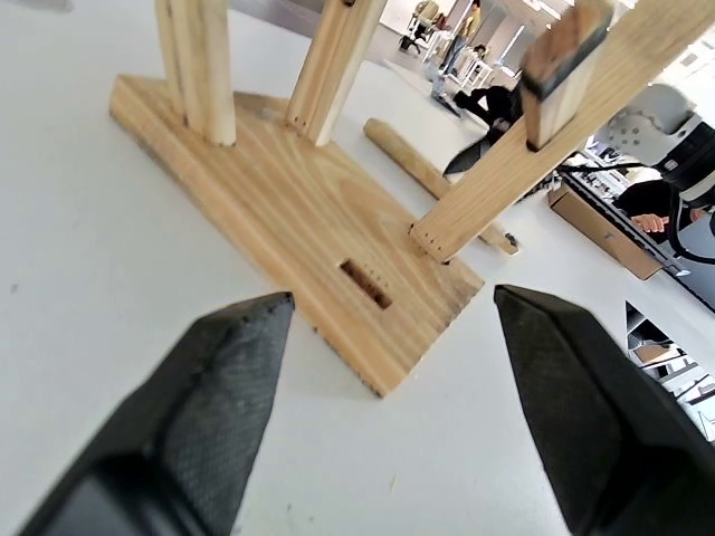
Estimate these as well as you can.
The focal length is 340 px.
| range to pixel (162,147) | 18.1 centimeters |
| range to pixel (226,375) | 6.3 centimeters |
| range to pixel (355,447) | 13.4 centimeters |
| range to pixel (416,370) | 18.3 centimeters |
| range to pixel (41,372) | 10.1 centimeters |
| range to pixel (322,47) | 22.5 centimeters |
